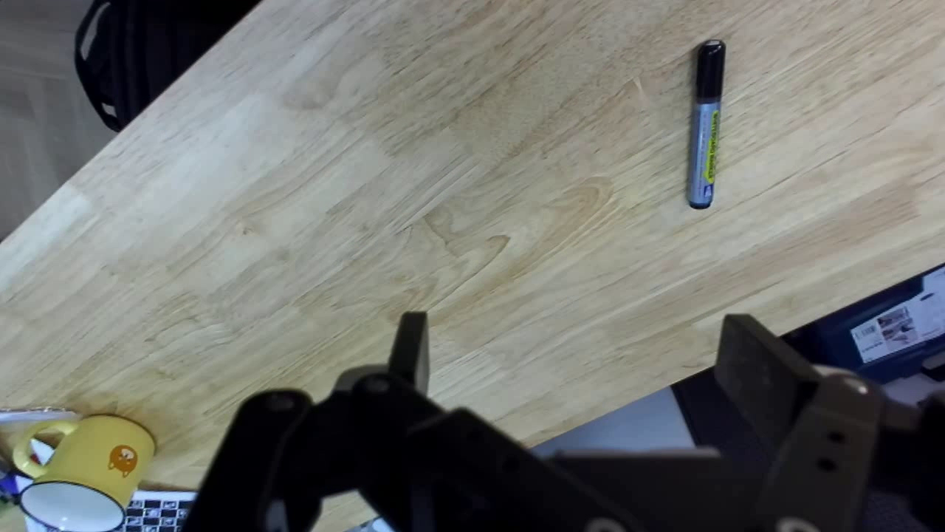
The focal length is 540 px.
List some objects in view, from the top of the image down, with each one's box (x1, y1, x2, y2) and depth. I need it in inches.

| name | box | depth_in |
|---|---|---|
| black backpack | [75, 0, 258, 132] | 24.4 |
| black marker pen | [687, 40, 726, 209] | 14.4 |
| yellow mug | [13, 415, 155, 532] | 20.6 |

